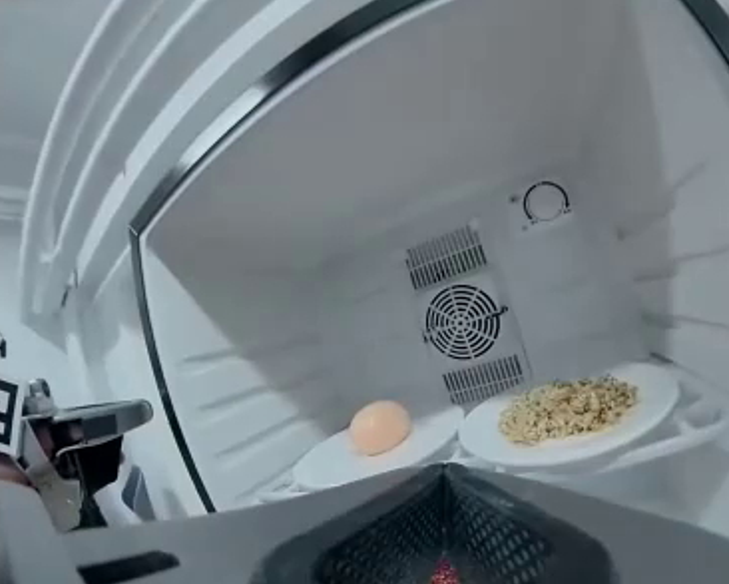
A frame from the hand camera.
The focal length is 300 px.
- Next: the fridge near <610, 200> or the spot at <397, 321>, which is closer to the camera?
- The fridge near <610, 200>.
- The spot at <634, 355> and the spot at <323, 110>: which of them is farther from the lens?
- The spot at <634, 355>.
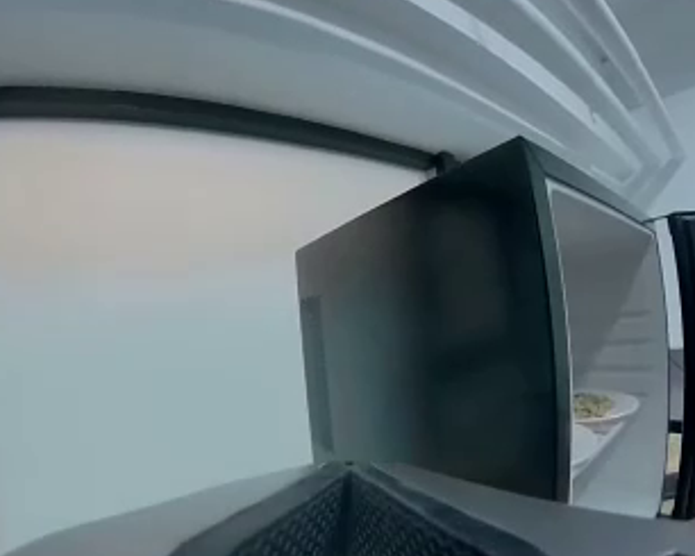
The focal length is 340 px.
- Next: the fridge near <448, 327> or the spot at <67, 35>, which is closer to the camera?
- The fridge near <448, 327>.
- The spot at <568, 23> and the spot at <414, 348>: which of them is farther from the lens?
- The spot at <568, 23>.
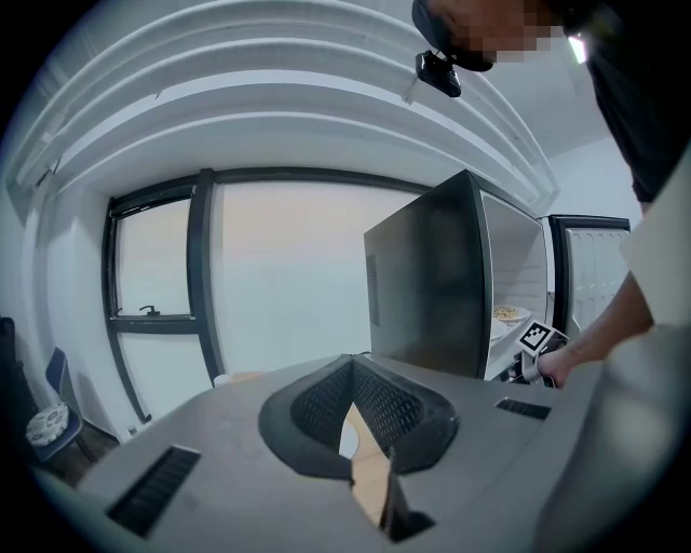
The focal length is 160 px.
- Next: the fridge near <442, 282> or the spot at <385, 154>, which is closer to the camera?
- The fridge near <442, 282>.
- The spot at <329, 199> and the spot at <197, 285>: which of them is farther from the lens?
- The spot at <329, 199>.
